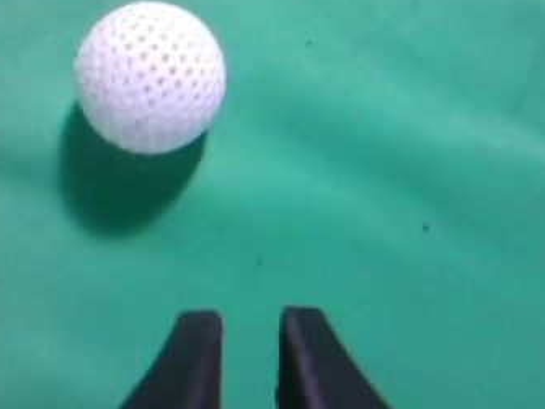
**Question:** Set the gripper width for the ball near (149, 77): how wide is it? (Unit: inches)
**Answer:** about 1.5 in

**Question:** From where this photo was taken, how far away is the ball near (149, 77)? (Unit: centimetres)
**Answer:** about 19.8 cm

